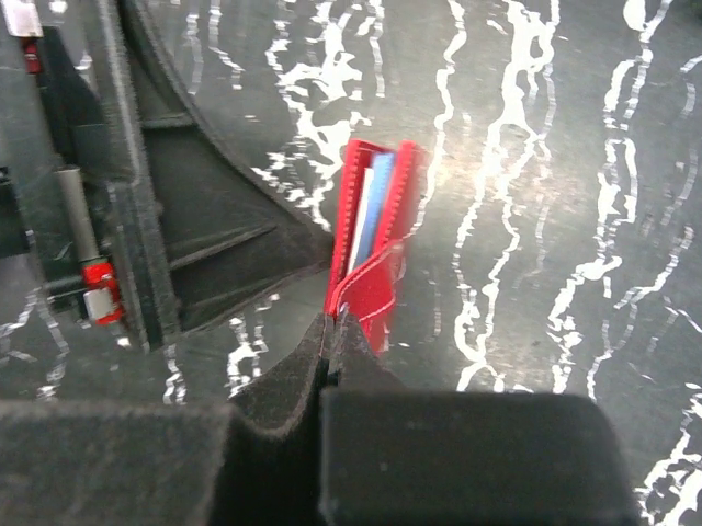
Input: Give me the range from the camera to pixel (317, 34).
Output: 10.3 inches
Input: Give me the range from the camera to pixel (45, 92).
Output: 6.4 inches
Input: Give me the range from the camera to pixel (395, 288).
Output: 10.6 inches
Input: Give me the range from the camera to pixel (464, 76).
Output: 10.1 inches
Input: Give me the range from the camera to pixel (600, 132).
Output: 9.9 inches
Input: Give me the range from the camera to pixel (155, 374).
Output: 11.4 inches
